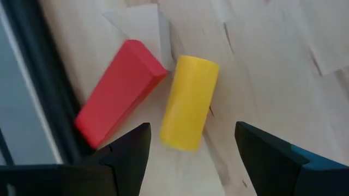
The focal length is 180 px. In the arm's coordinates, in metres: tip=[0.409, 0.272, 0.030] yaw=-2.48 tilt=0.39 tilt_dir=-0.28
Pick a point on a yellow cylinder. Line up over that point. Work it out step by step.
Yellow cylinder: pixel (189, 102)
Spot straight below the gripper: (193, 129)
Gap right in the image: about -0.002 m
Gap up in the image: about 0.018 m
Image right, in the arm's axes = (cos(yaw), sin(yaw)) = (cos(-2.48), sin(-2.48)) = (-0.789, -0.614)
Image up, in the arm's axes = (-sin(yaw), cos(yaw)) = (0.614, -0.789)
Move = gap right * image right + gap up * image up = -0.002 * (-0.789, -0.614) + 0.018 * (0.614, -0.789) = (0.013, -0.013) m
New position = tip + move = (0.409, 0.272) + (0.013, -0.013) = (0.422, 0.259) m
Distance to move = sqrt(0.013^2 + (-0.013)^2) = 0.018 m
Lined up before the move (within 0.02 m)? 0.018 < 0.02, so yes
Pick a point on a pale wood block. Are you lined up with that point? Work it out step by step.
Pale wood block: pixel (141, 27)
Spot straight below the gripper: (193, 129)
Gap right in the image: about -0.032 m
Gap up in the image: about 0.066 m
Image right, in the arm's axes = (cos(yaw), sin(yaw)) = (cos(-2.48), sin(-2.48)) = (-0.789, -0.614)
Image up, in the arm's axes = (-sin(yaw), cos(yaw)) = (0.614, -0.789)
Move = gap right * image right + gap up * image up = -0.032 * (-0.789, -0.614) + 0.066 * (0.614, -0.789) = (0.066, -0.032) m
New position = tip + move = (0.409, 0.272) + (0.066, -0.032) = (0.475, 0.240) m
Distance to move = sqrt(0.066^2 + (-0.032)^2) = 0.073 m
Lined up (within 0.02 m)? 0.073 >= 0.02, so no
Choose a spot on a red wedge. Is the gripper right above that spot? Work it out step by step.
Red wedge: pixel (117, 92)
Spot straight below the gripper: (193, 129)
Gap right in the image: about -0.049 m
Gap up in the image: about 0.024 m
Image right, in the arm's axes = (cos(yaw), sin(yaw)) = (cos(-2.48), sin(-2.48)) = (-0.789, -0.614)
Image up, in the arm's axes = (-sin(yaw), cos(yaw)) = (0.614, -0.789)
Move = gap right * image right + gap up * image up = -0.049 * (-0.789, -0.614) + 0.024 * (0.614, -0.789) = (0.053, 0.011) m
New position = tip + move = (0.409, 0.272) + (0.053, 0.011) = (0.462, 0.283) m
Distance to move = sqrt(0.053^2 + 0.011^2) = 0.054 m
Lined up (within 0.02 m)? 0.054 >= 0.02, so no
